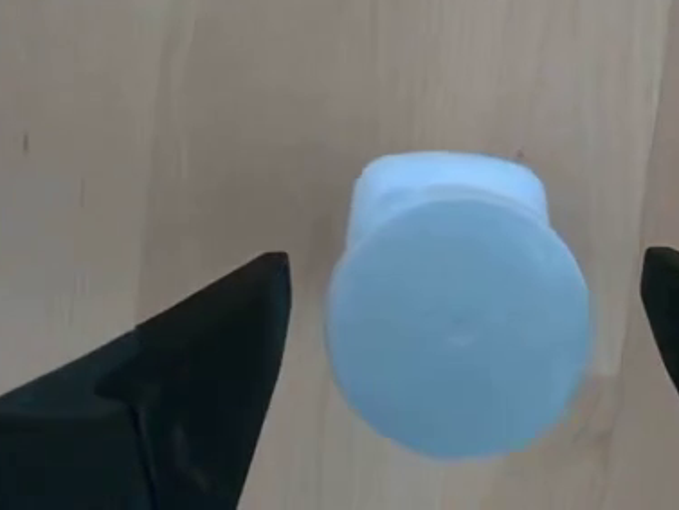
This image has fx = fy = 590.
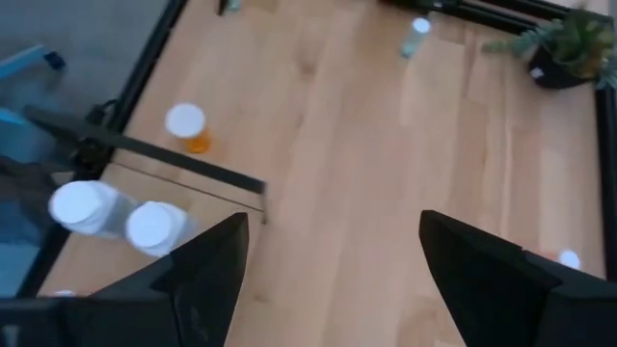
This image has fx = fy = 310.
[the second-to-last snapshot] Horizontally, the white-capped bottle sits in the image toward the right.
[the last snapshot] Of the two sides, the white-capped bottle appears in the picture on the left.
